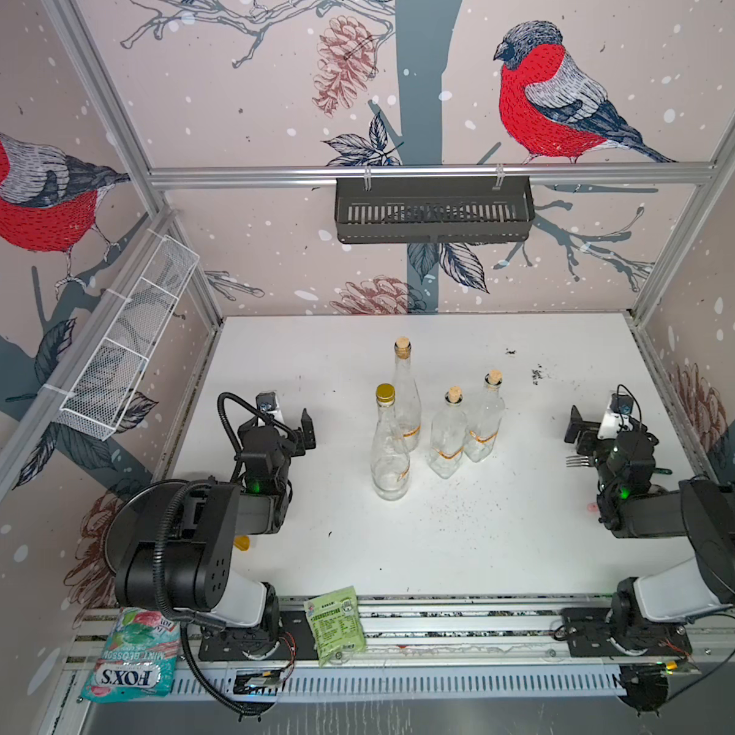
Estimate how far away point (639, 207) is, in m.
1.026
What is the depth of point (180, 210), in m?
1.016
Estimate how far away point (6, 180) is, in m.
0.644
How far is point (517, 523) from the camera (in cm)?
87.5
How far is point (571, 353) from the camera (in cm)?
115.2
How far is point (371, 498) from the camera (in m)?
0.904
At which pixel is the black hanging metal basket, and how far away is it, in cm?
(368, 210), 95.2 cm
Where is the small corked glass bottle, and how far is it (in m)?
(446, 453), 0.850 m
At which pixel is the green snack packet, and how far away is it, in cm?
(335, 623), 74.8 cm
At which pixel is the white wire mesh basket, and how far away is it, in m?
(93, 408), 0.728 m
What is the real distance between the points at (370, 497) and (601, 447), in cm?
45.4
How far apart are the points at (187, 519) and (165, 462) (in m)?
0.579
